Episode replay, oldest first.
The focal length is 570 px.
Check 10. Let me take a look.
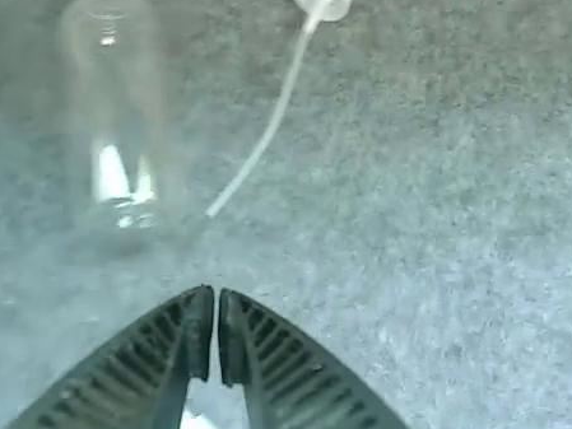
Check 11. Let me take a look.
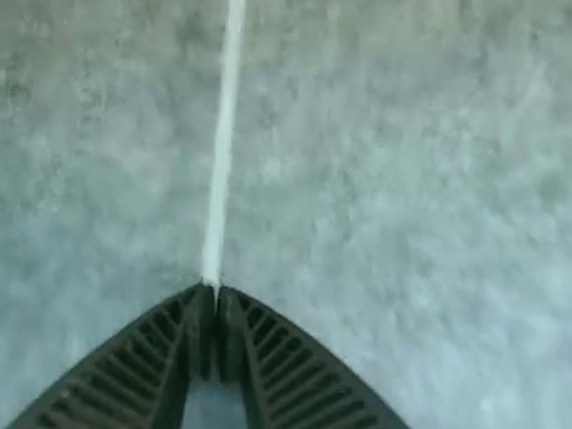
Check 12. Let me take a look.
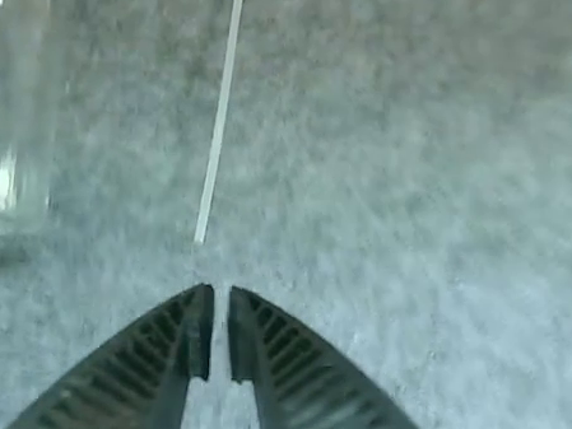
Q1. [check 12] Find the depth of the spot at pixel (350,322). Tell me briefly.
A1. 7.8 inches from the camera.

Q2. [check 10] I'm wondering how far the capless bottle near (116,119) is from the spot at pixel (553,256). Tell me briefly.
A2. Around 7.4 inches, point to point.

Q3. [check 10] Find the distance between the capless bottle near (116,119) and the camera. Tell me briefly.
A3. I'd estimate 9.6 inches.

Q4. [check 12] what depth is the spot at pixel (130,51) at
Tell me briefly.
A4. 8.3 inches, roughly.

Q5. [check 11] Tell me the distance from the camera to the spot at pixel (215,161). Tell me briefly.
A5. Looks like 5.2 inches.

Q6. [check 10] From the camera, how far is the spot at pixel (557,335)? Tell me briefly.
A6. 8.9 inches or so.

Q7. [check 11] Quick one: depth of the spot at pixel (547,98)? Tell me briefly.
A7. Looks like 5.4 inches.

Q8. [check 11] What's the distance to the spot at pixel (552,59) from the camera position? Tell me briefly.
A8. That's 5.5 inches.

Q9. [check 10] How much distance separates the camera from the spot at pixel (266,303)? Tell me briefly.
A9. 8.9 inches.

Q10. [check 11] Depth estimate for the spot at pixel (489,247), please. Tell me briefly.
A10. 5.0 inches from the camera.

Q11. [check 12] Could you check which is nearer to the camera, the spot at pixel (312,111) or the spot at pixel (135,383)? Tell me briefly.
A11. The spot at pixel (135,383) is in front.

